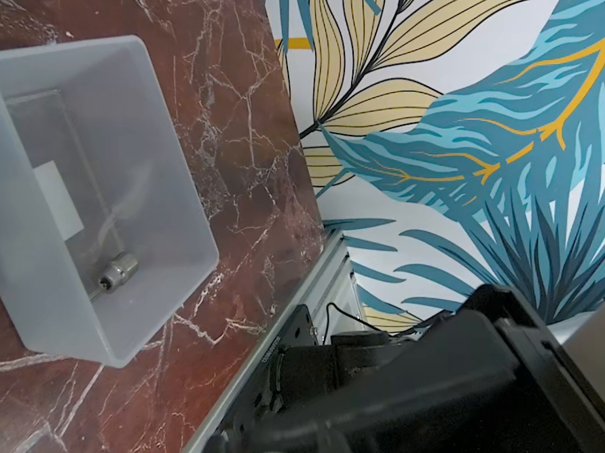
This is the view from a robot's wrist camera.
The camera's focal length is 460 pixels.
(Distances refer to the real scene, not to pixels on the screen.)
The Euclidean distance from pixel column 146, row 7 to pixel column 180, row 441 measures 0.338 metres.
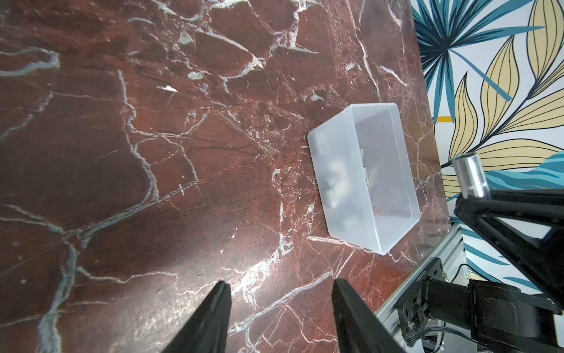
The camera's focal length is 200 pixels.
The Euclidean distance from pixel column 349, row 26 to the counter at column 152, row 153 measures 0.369 metres.
